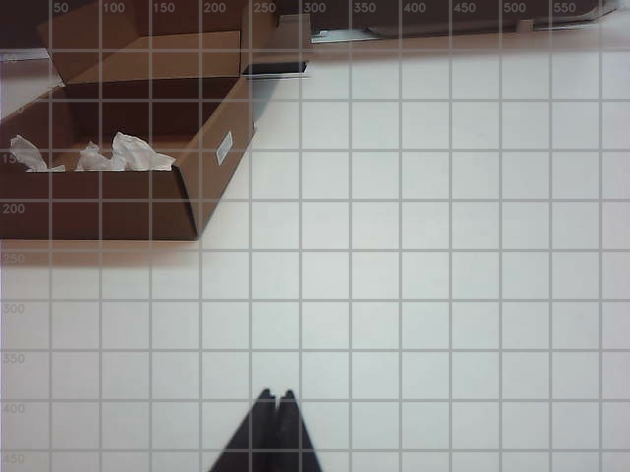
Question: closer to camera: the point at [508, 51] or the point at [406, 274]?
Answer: The point at [406, 274] is in front.

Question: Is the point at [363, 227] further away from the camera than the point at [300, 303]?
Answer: yes

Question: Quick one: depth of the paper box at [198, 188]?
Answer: 33.3 centimeters, roughly.

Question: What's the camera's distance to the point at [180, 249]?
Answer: Maybe 33.1 centimeters.

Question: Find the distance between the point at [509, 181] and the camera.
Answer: 36.6 centimeters.

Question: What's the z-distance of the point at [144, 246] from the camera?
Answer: Around 33.7 centimeters.

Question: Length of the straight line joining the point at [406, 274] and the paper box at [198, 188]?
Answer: Around 16.4 centimeters.

